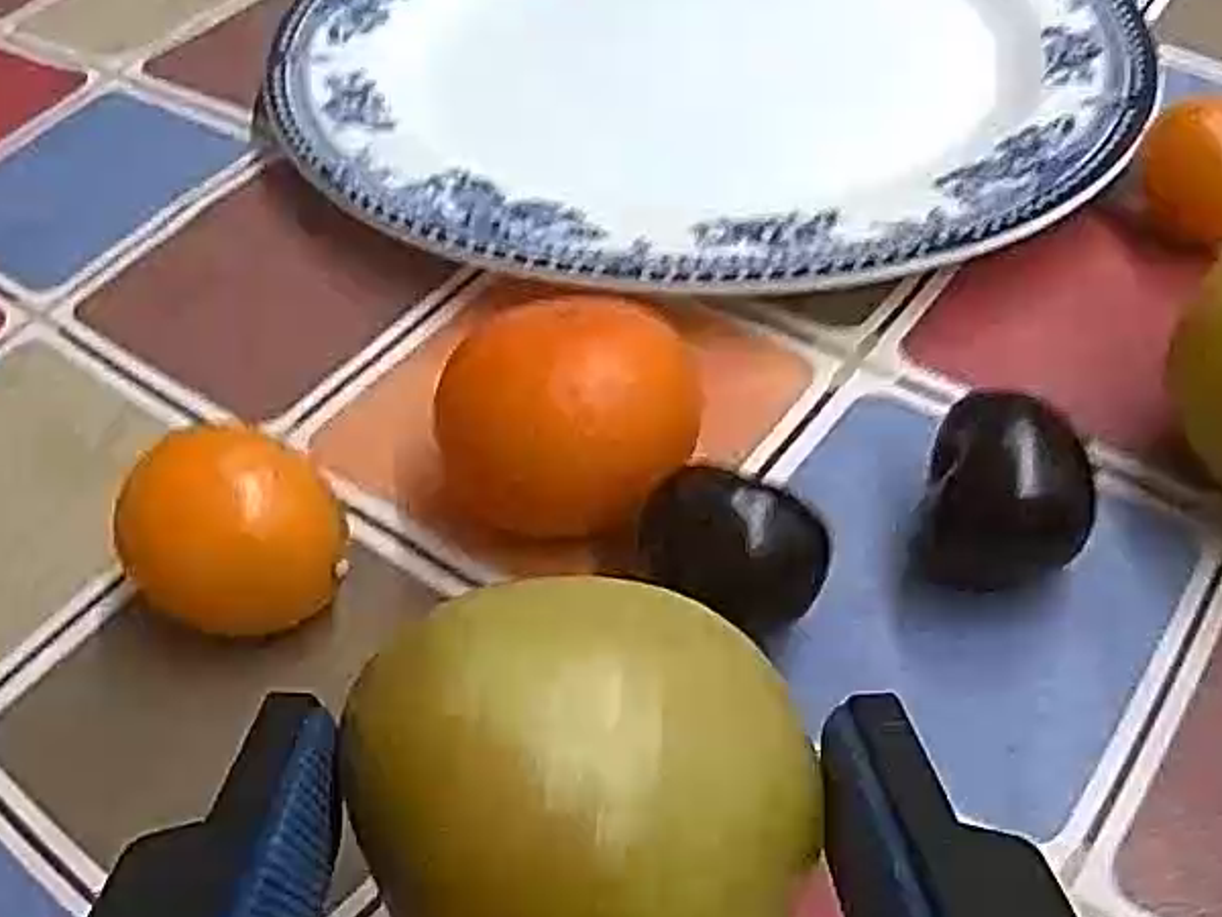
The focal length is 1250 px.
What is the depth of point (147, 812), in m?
0.173
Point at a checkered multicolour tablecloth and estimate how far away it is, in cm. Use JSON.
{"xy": [1003, 653], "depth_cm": 18.1}
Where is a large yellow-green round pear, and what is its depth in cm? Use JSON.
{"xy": [585, 816], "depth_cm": 9.8}
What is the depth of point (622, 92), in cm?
29.3
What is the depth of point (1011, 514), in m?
0.176
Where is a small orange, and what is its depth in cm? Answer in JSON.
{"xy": [1206, 168], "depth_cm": 23.0}
